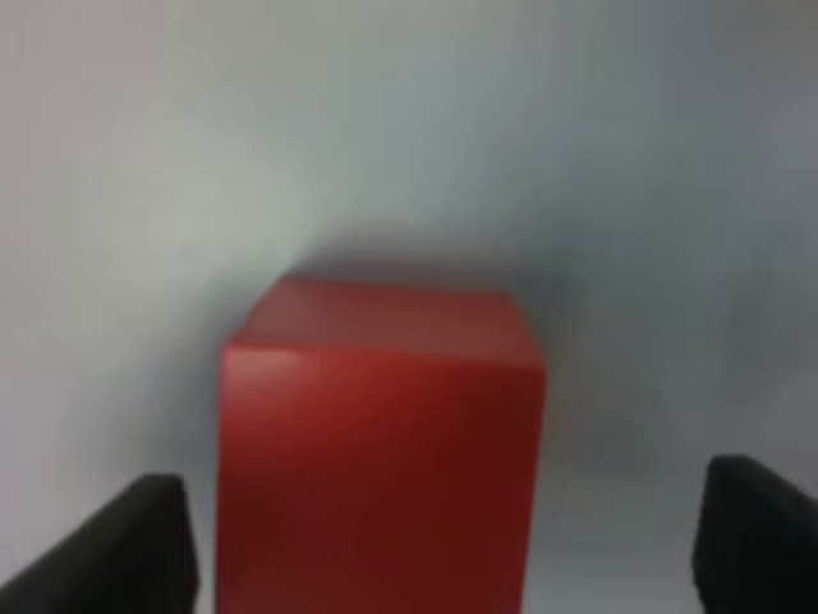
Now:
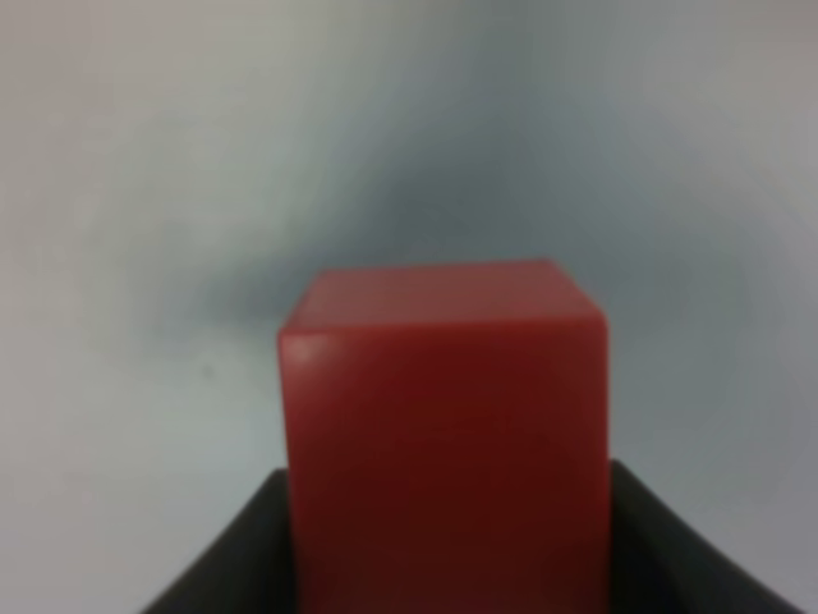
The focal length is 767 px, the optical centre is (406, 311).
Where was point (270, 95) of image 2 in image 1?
out of view
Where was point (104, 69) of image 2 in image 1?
out of view
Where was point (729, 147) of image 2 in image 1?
out of view
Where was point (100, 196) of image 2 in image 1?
out of view
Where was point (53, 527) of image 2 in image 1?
out of view
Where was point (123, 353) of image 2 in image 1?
out of view
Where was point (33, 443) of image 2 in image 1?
out of view
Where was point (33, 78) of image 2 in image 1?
out of view
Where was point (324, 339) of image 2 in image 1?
moved
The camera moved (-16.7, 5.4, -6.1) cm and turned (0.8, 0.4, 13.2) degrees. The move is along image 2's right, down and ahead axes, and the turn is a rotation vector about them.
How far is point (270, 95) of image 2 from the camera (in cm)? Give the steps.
Match in image 1: out of view, so can't triangulate
Estimated depth ~ 18.1 cm
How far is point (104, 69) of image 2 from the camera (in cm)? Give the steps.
Match in image 1: out of view, so can't triangulate
Estimated depth ~ 17.8 cm
